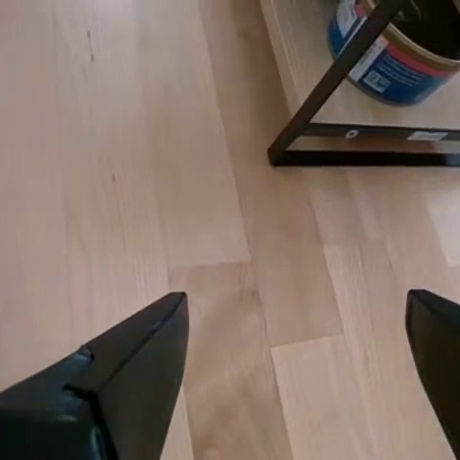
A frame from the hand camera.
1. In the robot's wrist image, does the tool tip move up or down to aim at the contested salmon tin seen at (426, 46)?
up
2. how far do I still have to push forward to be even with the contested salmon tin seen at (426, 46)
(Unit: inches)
6.0
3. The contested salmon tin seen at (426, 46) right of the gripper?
yes
